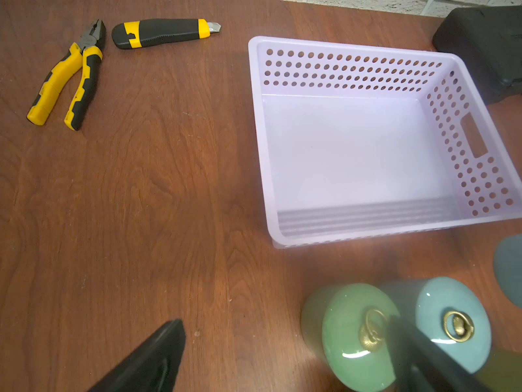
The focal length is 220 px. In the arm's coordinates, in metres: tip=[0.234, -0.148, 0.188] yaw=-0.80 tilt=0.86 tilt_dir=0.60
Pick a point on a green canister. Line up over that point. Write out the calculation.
Green canister: at (347, 313)
Spot straight below the gripper: (258, 304)
Offset right in the image ≈ 0.069 m
Offset up in the image ≈ -0.004 m
Image right, in the arm's axes = (cos(yaw), sin(yaw)) = (cos(-0.80), sin(-0.80)) = (0.697, -0.717)
Image up, in the arm's axes = (-sin(yaw), cos(yaw)) = (0.717, 0.697)
Move = offset right · image right + offset up · image up = 0.069 · (0.697, -0.717) + (-0.004) · (0.717, 0.697) = (0.045, -0.052) m
Goal = tip + move = (0.234, -0.148) + (0.045, -0.052) = (0.279, -0.200) m
Distance to move = √(0.045² + (-0.052)²) = 0.069 m
Lined up before the move (within 0.02 m)? 0.069 ≥ 0.02, so no
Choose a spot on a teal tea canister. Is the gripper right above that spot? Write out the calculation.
Teal tea canister: at (436, 302)
Spot straight below the gripper: (258, 304)
Offset right in the image ≈ 0.158 m
Offset up in the image ≈ 0.003 m
Image right, in the arm's axes = (cos(yaw), sin(yaw)) = (cos(-0.80), sin(-0.80)) = (0.697, -0.717)
Image up, in the arm's axes = (-sin(yaw), cos(yaw)) = (0.717, 0.697)
Move = offset right · image right + offset up · image up = 0.158 · (0.697, -0.717) + 0.003 · (0.717, 0.697) = (0.112, -0.111) m
Goal = tip + move = (0.234, -0.148) + (0.112, -0.111) = (0.346, -0.259) m
Distance to move = √(0.112² + (-0.111)²) = 0.158 m
Lined up (within 0.02 m)? 0.158 ≥ 0.02, so no
